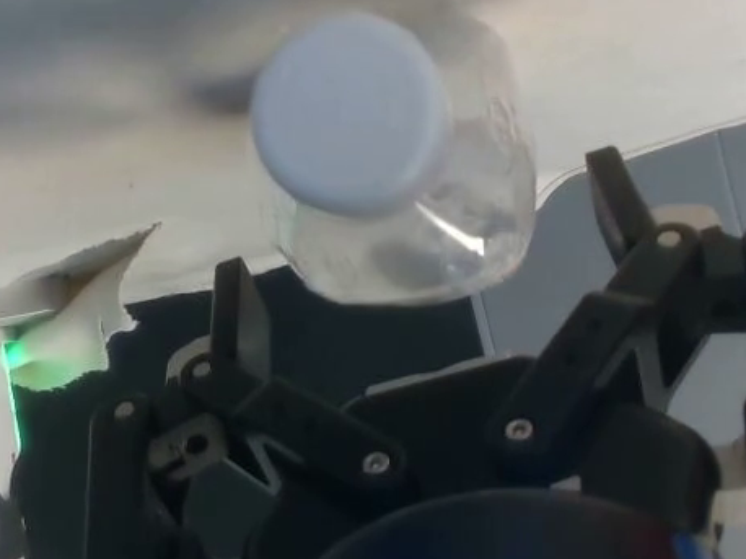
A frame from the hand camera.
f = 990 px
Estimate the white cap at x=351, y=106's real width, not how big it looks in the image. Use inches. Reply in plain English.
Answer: That'd be about 1.2 inches.
